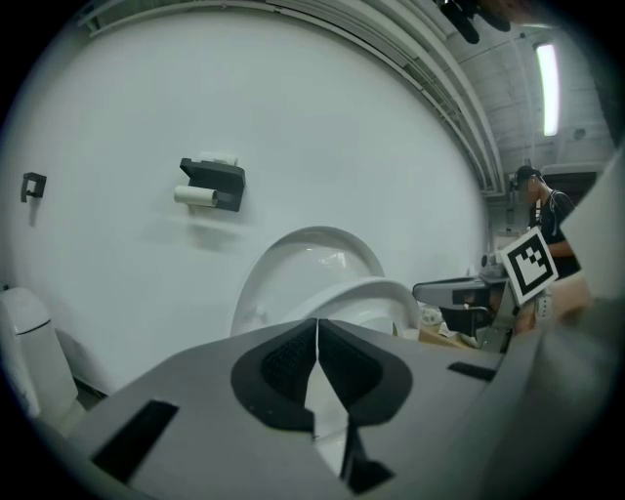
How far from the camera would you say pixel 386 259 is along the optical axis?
643mm

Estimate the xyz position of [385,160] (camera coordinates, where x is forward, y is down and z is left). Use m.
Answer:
(0.623, -0.440, -0.350)

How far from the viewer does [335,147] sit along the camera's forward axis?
51.3 centimetres

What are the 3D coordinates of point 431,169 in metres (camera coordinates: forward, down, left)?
(0.823, -0.579, -0.843)

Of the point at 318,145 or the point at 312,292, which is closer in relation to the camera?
the point at 312,292

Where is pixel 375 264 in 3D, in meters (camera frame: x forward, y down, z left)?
(0.339, 0.035, -0.147)

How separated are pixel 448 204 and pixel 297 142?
50.86 inches

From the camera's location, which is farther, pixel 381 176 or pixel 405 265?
pixel 405 265

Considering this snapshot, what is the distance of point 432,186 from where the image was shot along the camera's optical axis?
822 mm

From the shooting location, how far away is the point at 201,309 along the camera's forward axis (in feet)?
1.20

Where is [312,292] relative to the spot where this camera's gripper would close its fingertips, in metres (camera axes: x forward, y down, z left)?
(0.177, 0.032, 0.010)

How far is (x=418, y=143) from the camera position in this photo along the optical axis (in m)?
0.76

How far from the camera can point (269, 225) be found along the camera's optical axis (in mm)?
438

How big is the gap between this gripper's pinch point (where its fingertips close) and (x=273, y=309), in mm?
167

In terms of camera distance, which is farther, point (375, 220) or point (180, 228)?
point (375, 220)

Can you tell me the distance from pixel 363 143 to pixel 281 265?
2.171 feet

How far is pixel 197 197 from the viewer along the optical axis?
0.916ft

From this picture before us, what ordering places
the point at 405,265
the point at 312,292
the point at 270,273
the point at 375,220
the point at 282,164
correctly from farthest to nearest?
the point at 405,265
the point at 375,220
the point at 282,164
the point at 312,292
the point at 270,273

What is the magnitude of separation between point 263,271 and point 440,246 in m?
1.21

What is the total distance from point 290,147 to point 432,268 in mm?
1083

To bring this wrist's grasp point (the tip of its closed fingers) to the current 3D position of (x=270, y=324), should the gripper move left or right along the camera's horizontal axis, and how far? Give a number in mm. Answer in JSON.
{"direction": "left", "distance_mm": 85}

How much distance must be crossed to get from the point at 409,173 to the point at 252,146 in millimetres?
814

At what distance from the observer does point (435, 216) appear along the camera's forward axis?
839mm

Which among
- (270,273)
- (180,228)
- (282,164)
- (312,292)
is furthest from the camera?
(282,164)

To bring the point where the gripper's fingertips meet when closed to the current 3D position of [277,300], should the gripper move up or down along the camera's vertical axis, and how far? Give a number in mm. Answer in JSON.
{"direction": "down", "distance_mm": 38}

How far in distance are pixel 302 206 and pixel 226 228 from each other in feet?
0.81

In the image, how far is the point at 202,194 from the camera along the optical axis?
28.1 centimetres
